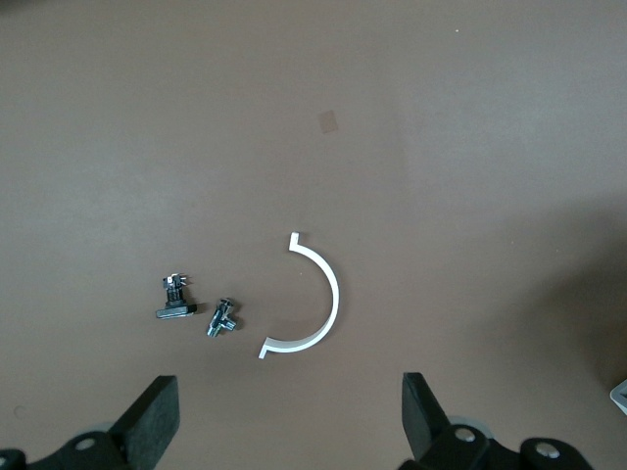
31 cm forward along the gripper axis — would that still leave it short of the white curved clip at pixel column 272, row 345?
yes
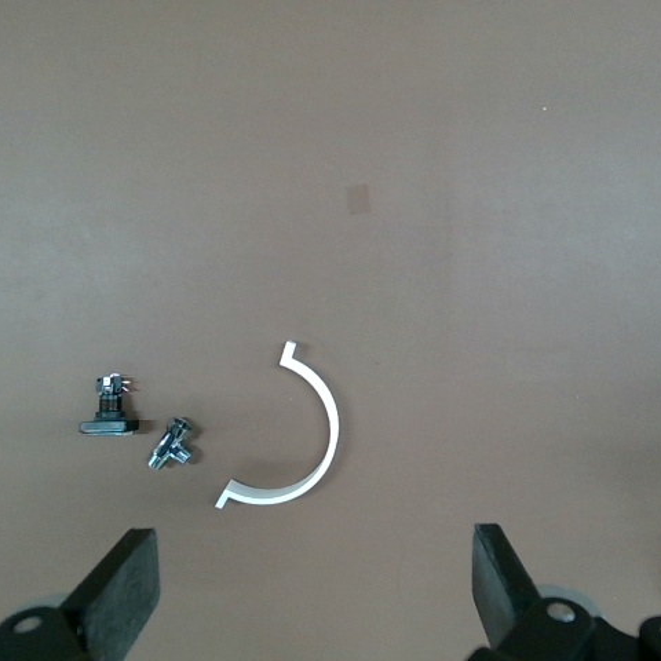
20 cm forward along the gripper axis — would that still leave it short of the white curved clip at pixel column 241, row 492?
yes
